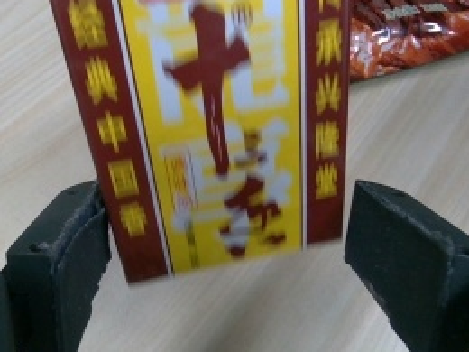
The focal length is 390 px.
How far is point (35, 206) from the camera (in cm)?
18.4
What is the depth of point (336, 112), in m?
0.077
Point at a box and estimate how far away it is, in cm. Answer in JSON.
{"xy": [206, 47], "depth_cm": 7.1}
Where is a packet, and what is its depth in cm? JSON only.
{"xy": [421, 20], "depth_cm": 21.8}
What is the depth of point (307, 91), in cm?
7.4
